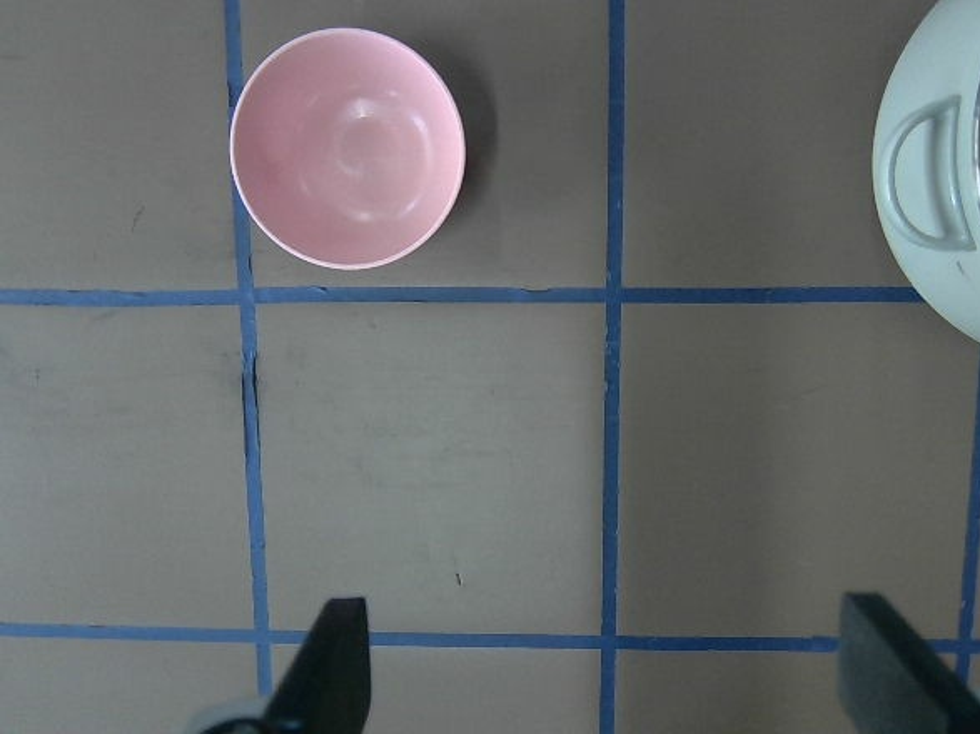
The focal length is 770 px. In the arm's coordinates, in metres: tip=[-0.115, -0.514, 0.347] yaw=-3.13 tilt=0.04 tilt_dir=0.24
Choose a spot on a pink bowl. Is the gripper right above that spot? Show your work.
Pink bowl: at (346, 132)
Going straight down, the gripper lands at: (580, 363)
Error right in the picture ≈ -0.146 m
Error up in the picture ≈ 0.148 m
Picture right, in the arm's axes = (cos(yaw), sin(yaw)) = (cos(-3.13), sin(-3.13)) = (-1.000, -0.012)
Picture up, in the arm's axes = (-sin(yaw), cos(yaw)) = (0.012, -1.000)
Move = error right · picture right + error up · picture up = -0.146 · (-1.000, -0.012) + 0.148 · (0.012, -1.000) = (0.148, -0.146) m
Goal = tip + move = (-0.115, -0.514) + (0.148, -0.146) = (0.033, -0.660) m
Distance to move = √(0.148² + (-0.146)²) = 0.208 m
Lined up (within 0.02 m)? 0.208 ≥ 0.02, so no
